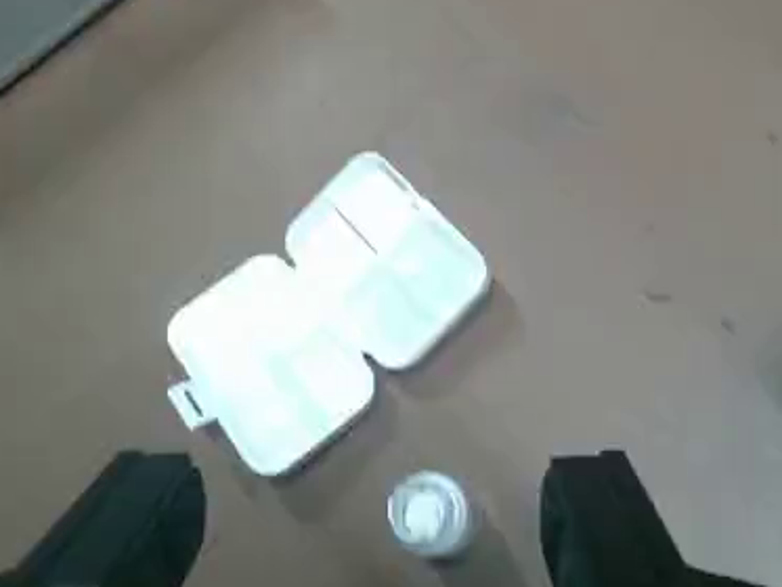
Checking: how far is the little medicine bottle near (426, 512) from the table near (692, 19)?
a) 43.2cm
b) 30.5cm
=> b)
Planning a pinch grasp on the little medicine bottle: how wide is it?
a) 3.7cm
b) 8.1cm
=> a)
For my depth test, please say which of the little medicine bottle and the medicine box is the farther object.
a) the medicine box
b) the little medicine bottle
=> a)
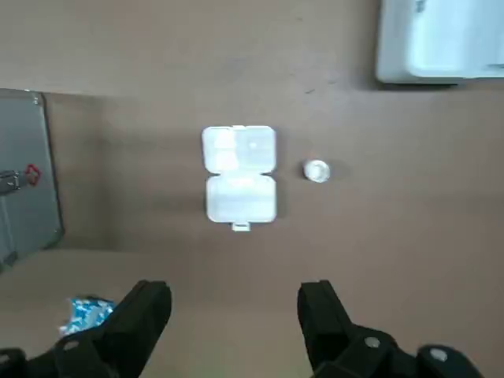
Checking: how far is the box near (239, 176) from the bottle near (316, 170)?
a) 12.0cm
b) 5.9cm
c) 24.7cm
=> a)
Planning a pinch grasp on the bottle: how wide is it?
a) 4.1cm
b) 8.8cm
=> a)
